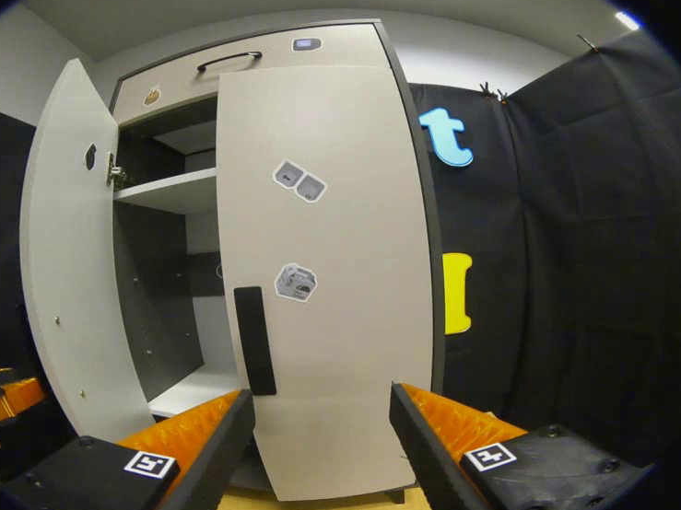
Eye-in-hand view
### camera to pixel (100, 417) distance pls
25.3 cm

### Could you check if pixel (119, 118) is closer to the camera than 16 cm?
No

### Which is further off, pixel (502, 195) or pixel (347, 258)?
Pixel (502, 195)

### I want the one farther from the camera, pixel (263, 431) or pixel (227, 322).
Pixel (227, 322)

